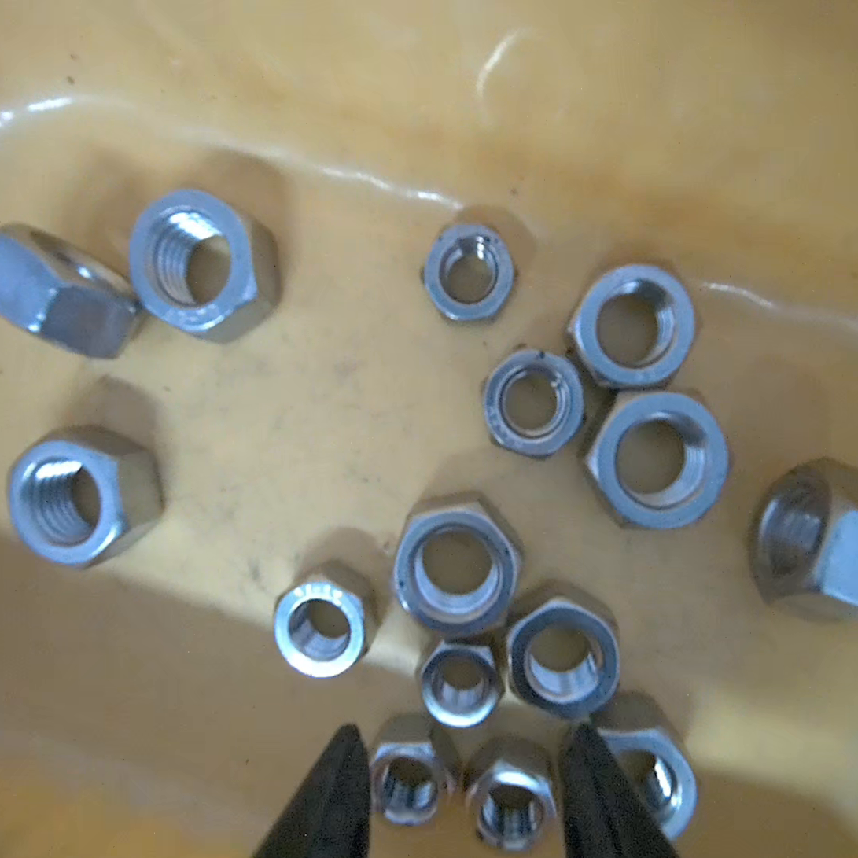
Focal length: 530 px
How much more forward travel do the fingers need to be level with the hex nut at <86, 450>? around 3 centimetres
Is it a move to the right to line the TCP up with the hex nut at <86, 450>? nope
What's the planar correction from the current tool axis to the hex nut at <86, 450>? left by 7 centimetres, then up by 4 centimetres
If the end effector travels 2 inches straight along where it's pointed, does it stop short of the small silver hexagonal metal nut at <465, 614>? nope
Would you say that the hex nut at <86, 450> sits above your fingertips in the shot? yep
